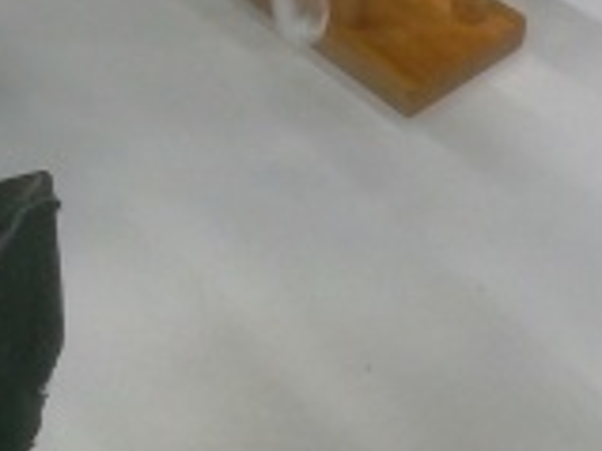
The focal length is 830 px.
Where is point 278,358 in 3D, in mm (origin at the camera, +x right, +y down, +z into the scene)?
(-7, 41, 257)

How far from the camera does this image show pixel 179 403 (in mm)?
248

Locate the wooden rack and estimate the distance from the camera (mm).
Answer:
(403, 9), 339 mm

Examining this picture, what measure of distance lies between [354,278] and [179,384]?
0.217ft

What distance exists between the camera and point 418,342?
10.18 inches

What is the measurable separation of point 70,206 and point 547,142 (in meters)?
0.179

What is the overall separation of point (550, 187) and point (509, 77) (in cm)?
6.0

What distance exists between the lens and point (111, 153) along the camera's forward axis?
12.38 inches

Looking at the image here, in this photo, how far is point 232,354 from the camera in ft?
0.847

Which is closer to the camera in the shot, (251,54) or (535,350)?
(535,350)

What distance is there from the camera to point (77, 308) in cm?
27.1

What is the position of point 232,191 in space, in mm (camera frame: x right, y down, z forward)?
(-25, -13, 300)

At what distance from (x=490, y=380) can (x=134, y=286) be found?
11.8 cm

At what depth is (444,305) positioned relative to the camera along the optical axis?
267 millimetres

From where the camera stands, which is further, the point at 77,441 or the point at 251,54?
the point at 251,54

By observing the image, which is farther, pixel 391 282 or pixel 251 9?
pixel 251 9

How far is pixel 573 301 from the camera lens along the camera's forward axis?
266mm

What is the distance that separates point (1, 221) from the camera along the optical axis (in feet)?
0.273
